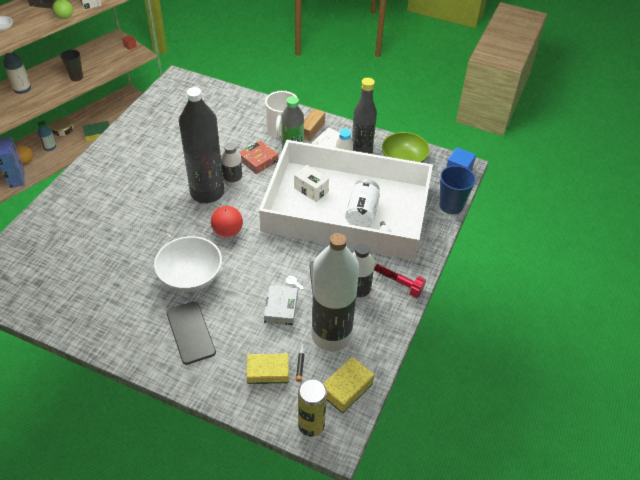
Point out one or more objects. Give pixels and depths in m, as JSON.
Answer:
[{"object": "bolt", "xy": [403, 280], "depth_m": 1.594}, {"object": "box", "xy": [311, 183], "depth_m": 1.763}]

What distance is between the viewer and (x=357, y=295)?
1574 mm

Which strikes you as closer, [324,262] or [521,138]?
[324,262]

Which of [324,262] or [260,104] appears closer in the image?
[324,262]

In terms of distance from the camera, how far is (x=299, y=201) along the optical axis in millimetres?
1790

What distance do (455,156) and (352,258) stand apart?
2.079 feet

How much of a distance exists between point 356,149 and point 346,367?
675mm

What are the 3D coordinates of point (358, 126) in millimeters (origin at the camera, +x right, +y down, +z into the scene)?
(99, -293, 1827)

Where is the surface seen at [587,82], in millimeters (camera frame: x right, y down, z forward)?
(1238, -729, 3275)

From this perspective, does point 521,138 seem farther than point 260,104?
Yes

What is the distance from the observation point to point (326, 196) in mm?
1804

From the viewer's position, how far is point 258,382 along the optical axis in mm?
1442

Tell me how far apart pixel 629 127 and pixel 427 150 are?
159.7 cm

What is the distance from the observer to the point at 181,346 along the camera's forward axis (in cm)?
149.2

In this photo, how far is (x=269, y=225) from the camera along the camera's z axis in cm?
169.9

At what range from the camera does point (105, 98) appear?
3097mm

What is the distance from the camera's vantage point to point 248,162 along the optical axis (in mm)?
1853

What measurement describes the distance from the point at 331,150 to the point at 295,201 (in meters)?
0.164
